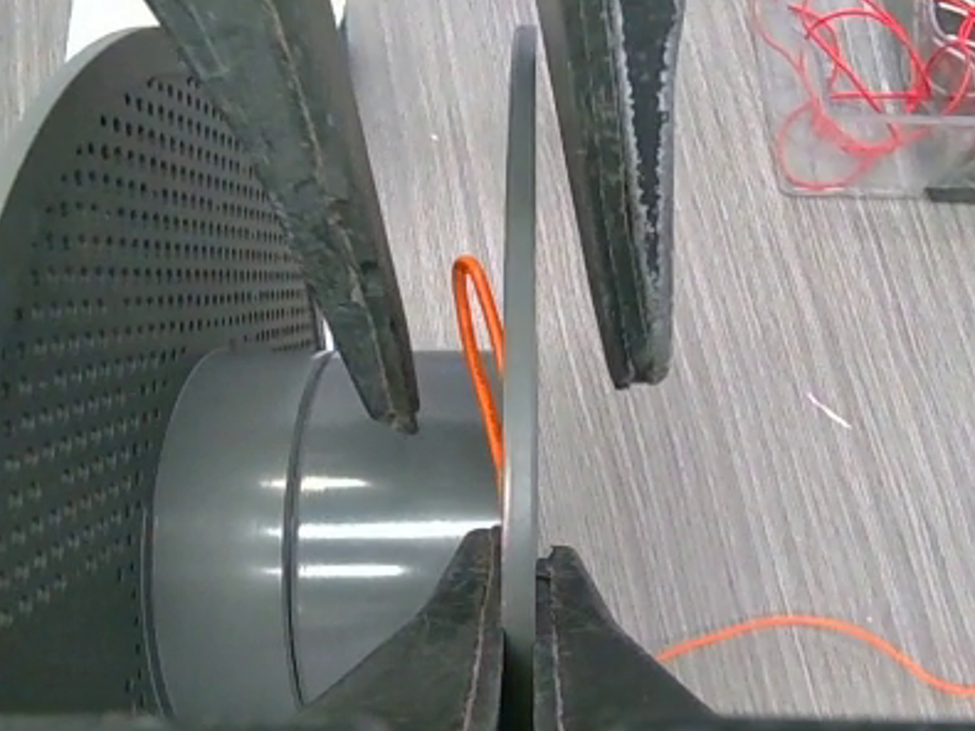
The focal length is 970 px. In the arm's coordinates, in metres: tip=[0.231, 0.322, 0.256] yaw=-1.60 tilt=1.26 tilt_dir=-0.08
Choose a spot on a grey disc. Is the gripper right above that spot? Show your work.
Grey disc: pixel (127, 255)
Spot straight below the gripper: (428, 720)
Gap right in the picture: about -0.065 m
Gap up in the picture: about 0.047 m
Picture right, in the arm's axes = (cos(yaw), sin(yaw)) = (cos(-1.60), sin(-1.60)) = (-0.029, -1.000)
Picture up, in the arm's axes = (-sin(yaw), cos(yaw)) = (1.000, -0.029)
Move = gap right * picture right + gap up * picture up = -0.065 * (-0.029, -1.000) + 0.047 * (1.000, -0.029) = (0.049, 0.064) m
Goal = tip + move = (0.231, 0.322) + (0.049, 0.064) = (0.280, 0.386) m
Distance to move = sqrt(0.049^2 + 0.064^2) = 0.081 m
Lined up (within 0.02 m)? 0.081 >= 0.02, so no
